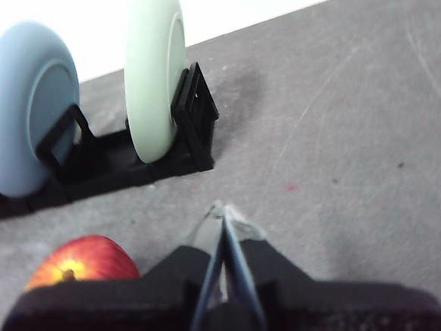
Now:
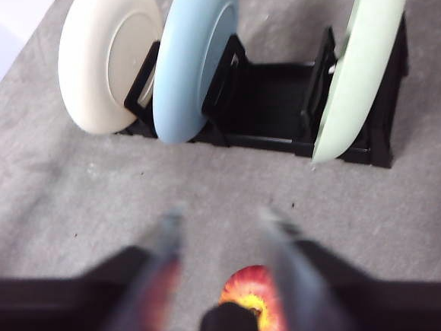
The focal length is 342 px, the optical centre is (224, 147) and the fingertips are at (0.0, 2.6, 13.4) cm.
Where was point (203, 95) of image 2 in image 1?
[36, 138]
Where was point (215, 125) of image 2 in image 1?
[54, 177]
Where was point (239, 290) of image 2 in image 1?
[55, 261]
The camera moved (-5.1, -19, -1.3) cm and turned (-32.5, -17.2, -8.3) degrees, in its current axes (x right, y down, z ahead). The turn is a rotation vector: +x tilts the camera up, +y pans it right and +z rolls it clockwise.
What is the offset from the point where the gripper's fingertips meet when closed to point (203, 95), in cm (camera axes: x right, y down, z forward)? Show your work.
Same point in image 1: (36, 138)
Lens distortion: small
Corrected for the turn = (36, 138) rotated by (32.5, 17.2, 8.3) degrees = (149, -94)
Shift in y = -94 - 95 = -189 px
Pixels from centre = -94 - 147 = -241 px
Depth = (focal length * move down - pixels from centre * move ahead) / shift = (342 * (-19) - (-241) * (-1.3)) / (-189) = (-6498 - 313.3) / (-189) = -6811.3 / (-189) = 36.0 cm
Right of the camera = (x - centre x) * depth / focal length = (203 - 224) * 36.0 / 342 = -2.2 cm
Down from the camera = (y - centre y) * depth / focal length = (95 - 147) * 36.0 / 342 = -5.5 cm
Offset = (right, down, depth) - fingertips = (-2.2, -5.5, 36.0) - (0.0, 2.6, 13.4) = (-2.2, -8.1, 22.6) cm
Between the fingers? no
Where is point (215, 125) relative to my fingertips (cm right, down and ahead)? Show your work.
Same point in image 1: (54, 177)
Lens distortion: small
Corrected for the turn = (54, 177) rotated by (32.5, 17.2, 8.3) degrees = (169, -44)
Shift in y = -44 - 125 = -169 px
Pixels from centre = -44 - 147 = -191 px
Depth = (focal length * move down - pixels from centre * move ahead) / shift = (342 * (-19) - (-191) * (-1.3)) / (-169) = (-6498 - 248.3) / (-169) = -6746.3 / (-169) = 39.9 cm
Right of the camera = (x - centre x) * depth / focal length = (215 - 224) * 39.9 / 342 = -1.0 cm
Down from the camera = (y - centre y) * depth / focal length = (125 - 147) * 39.9 / 342 = -2.6 cm
Offset = (right, down, depth) - fingertips = (-1.0, -2.6, 39.9) - (0.0, 2.6, 13.4) = (-1.0, -5.2, 26.5) cm
Between the fingers? no
